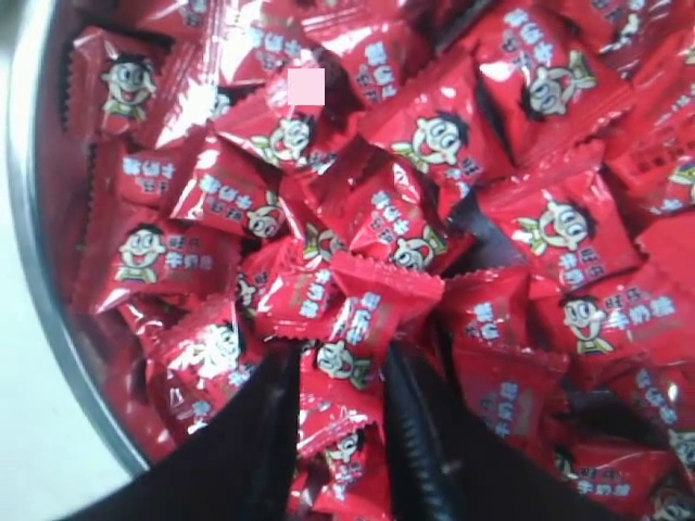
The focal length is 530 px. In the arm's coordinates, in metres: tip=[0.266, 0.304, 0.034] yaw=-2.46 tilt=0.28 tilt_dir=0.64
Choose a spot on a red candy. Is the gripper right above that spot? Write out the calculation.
Red candy: pixel (558, 216)
Going straight down, the gripper lands at: (358, 348)
Offset right in the picture ≈ 0.043 m
Offset up in the picture ≈ 0.033 m
Picture right, in the arm's axes = (cos(yaw), sin(yaw)) = (cos(-2.46), sin(-2.46)) = (-0.777, -0.630)
Picture up, in the arm's axes = (-sin(yaw), cos(yaw)) = (0.630, -0.777)
Move = offset right × picture right + offset up × picture up = 0.043 × (-0.777, -0.630) + 0.033 × (0.630, -0.777) = (-0.013, -0.053) m
Target = tip + move = (0.266, 0.304) + (-0.013, -0.053) = (0.253, 0.251) m
Length of the move = √((-0.013)² + (-0.053)²) = 0.055 m
Lined up (within 0.02 m)? 0.055 ≥ 0.02, so no
